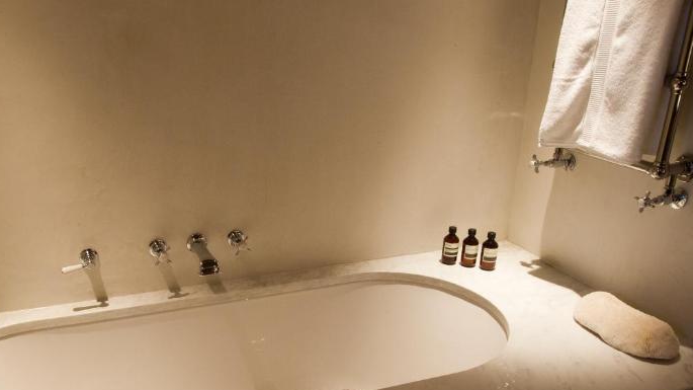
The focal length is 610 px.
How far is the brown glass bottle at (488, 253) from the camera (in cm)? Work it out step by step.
Endpoints: (491, 231), (486, 271)
Physical span ≈ 13.5 cm
Span in the image = √((491 − 486)² + (271 − 231)²) = 40 px
Distance from the camera = focal length × physical span / span in the image = 610 × 13.5 / 40 = 205.9 cm
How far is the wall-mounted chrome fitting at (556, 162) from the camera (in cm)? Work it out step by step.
Endpoints: (530, 161), (576, 158)
Physical span ≈ 14.1 cm
Span in the image = √((576 − 530)² + (161 − 158)²) = 46 px
Distance from the camera = focal length × physical span / span in the image = 610 × 14.1 / 46 = 187.0 cm
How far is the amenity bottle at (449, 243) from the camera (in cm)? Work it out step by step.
Endpoints: (454, 225), (448, 265)
Physical span ≈ 13.7 cm
Span in the image = √((454 − 448)² + (265 − 225)²) = 40 px
Distance from the camera = focal length × physical span / span in the image = 610 × 13.7 / 40 = 208.9 cm
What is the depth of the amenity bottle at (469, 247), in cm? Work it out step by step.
Endpoints: (473, 227), (468, 267)
Physical span ≈ 13.7 cm
Span in the image = √((473 − 468)² + (267 − 227)²) = 40 px
Distance from the camera = focal length × physical span / span in the image = 610 × 13.7 / 40 = 208.9 cm
